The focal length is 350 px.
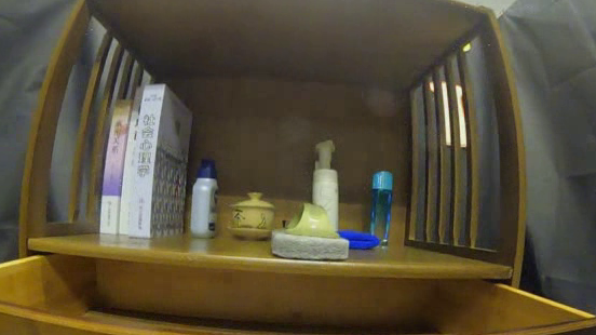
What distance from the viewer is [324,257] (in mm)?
317

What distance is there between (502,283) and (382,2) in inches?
16.70

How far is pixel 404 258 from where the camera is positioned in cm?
37.7

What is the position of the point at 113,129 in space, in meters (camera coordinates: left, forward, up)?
(0.280, 0.498, 0.082)

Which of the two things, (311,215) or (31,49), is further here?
(31,49)

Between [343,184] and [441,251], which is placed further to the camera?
[343,184]

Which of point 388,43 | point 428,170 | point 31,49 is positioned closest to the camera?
point 388,43

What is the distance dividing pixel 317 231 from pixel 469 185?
0.25 m

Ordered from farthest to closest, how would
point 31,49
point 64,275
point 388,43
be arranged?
point 31,49 > point 388,43 > point 64,275

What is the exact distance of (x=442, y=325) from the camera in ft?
1.30

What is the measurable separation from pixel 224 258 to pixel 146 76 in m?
0.52

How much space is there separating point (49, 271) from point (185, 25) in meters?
0.44

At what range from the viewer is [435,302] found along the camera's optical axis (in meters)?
0.43

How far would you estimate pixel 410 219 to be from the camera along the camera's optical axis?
0.65 metres

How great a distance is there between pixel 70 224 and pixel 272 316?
30.4 centimetres

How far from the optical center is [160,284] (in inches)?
16.30

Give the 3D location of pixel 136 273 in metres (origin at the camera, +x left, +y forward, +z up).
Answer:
(0.215, 0.413, -0.154)

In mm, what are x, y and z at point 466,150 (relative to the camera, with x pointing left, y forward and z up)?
(-239, 465, 39)

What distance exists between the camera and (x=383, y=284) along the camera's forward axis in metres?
0.44

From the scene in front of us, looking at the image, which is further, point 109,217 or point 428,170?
point 428,170

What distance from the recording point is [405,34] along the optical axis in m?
0.50

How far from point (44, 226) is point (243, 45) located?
1.451 feet

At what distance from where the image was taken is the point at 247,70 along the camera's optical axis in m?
0.68
